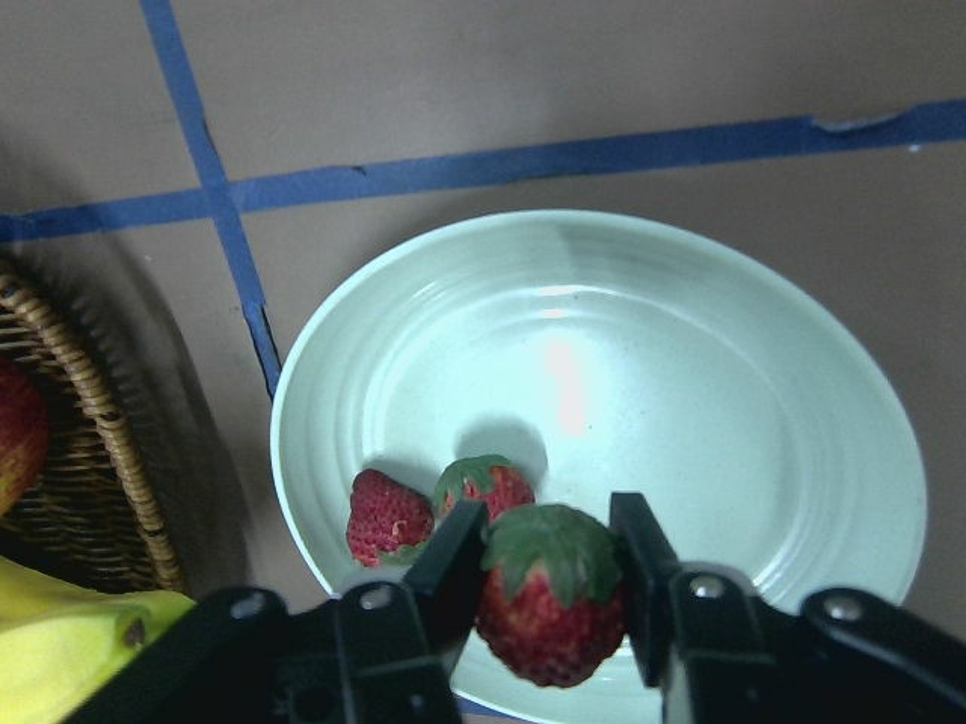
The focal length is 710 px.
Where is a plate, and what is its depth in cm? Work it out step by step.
Position in the image: (619, 353)
Opposite edges: (277, 393), (907, 420)
Span in the image = √((907 − 277)² + (420 − 393)²) = 631 px
True span ≈ 17.8 cm
Distance = focal length × true span ÷ span in the image = 710 × 17.8 ÷ 631 = 20.0 cm
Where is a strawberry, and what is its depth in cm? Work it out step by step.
Position in the image: (551, 602)
Opposite edges: (550, 506), (550, 684)
Span in the image = 684 − 506 = 178 px
True span ≈ 3.3 cm
Distance = focal length × true span ÷ span in the image = 710 × 3.3 ÷ 178 = 13.2 cm
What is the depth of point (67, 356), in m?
0.22
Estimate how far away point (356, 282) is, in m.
0.20
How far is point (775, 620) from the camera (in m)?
0.11
